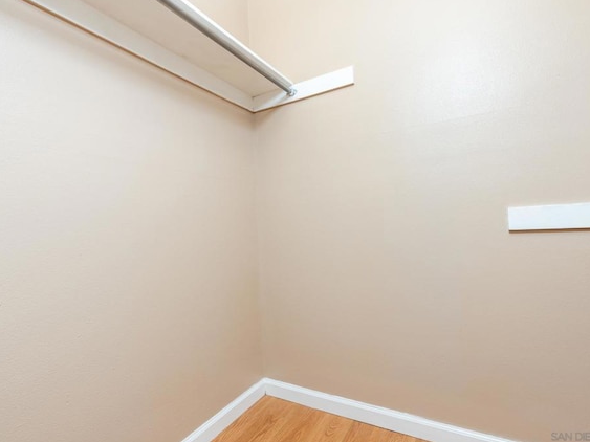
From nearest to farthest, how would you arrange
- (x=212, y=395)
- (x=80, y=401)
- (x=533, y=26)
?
(x=80, y=401)
(x=533, y=26)
(x=212, y=395)

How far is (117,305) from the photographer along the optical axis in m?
1.20

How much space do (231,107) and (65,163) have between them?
105 cm

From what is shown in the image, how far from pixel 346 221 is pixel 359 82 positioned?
825 millimetres

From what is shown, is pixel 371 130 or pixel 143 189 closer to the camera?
pixel 143 189

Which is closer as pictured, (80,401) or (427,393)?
(80,401)

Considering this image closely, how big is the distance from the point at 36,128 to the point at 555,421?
2.40m

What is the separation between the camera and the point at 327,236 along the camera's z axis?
1774 millimetres

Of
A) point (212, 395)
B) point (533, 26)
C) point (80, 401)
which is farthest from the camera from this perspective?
point (212, 395)

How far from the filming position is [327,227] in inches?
69.8

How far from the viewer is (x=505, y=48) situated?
132 centimetres

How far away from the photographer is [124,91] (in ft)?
4.20

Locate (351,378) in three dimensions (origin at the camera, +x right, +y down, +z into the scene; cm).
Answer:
(34, 95, 170)

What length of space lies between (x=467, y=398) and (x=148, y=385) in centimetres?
153

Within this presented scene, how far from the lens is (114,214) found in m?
1.22

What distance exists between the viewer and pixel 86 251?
1117 mm

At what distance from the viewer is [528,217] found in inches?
50.3

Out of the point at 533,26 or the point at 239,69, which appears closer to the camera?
the point at 533,26

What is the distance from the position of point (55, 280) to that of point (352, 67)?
5.79 ft

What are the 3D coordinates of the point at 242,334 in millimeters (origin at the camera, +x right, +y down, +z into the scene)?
(-336, 733, 1843)

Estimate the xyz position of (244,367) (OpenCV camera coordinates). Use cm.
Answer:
(-32, 94, 184)

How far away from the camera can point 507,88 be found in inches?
52.0

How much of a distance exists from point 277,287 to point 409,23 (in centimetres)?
176
